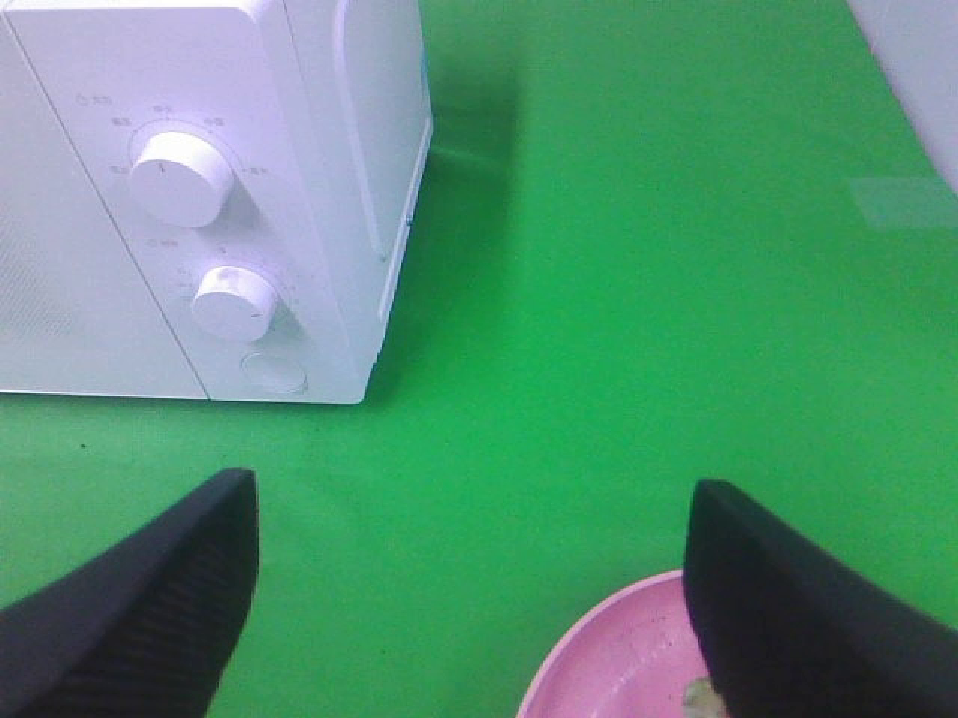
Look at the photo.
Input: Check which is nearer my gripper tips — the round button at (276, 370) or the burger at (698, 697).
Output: The burger.
